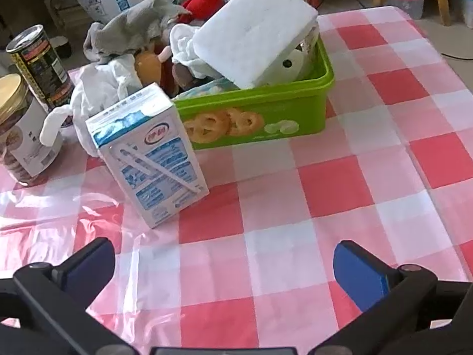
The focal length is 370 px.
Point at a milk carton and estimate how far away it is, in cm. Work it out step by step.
Pixel: (141, 138)
Edge pixels: (114, 177), (187, 135)
Size in the image = sqrt((187 - 114)**2 + (177 - 135)**2) = 84 px
Real size ~ 6.2 cm
Depth = focal length * real size / size in the image = 370 * 6.2 / 84 = 27.3 cm
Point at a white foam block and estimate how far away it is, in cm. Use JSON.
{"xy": [254, 32], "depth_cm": 30.7}
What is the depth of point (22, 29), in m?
1.564
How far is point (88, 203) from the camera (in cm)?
35.6
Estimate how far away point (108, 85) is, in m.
0.327
